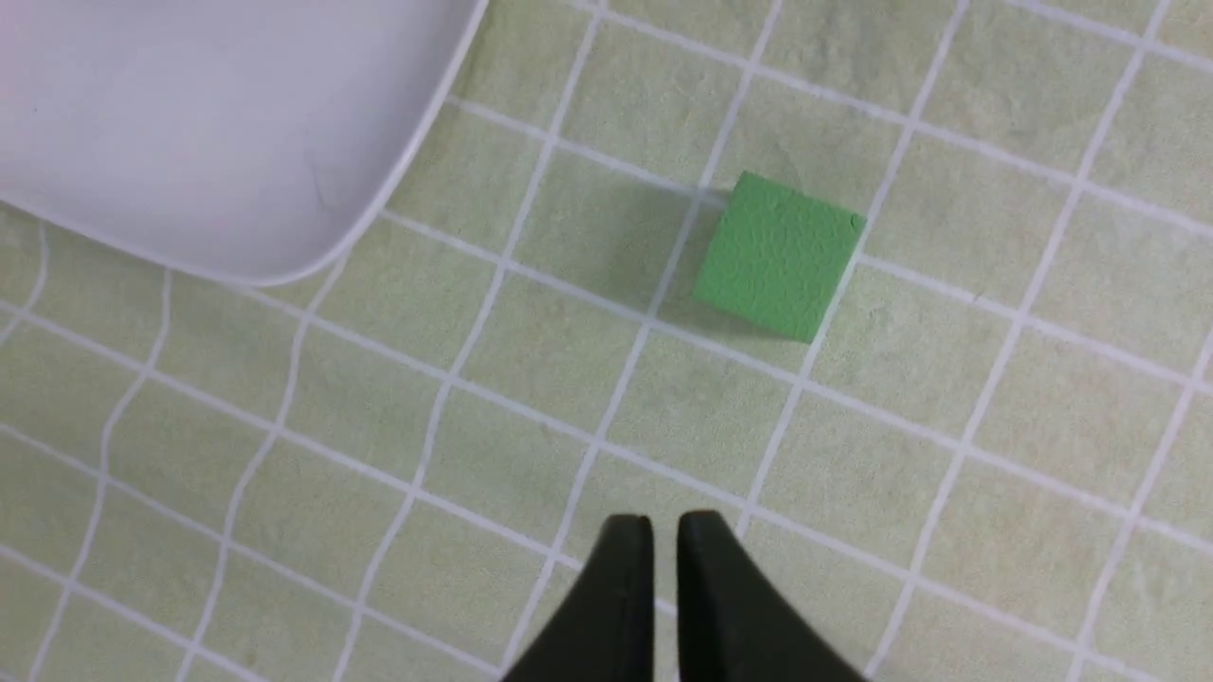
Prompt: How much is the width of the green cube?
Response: 3.4 cm, roughly.

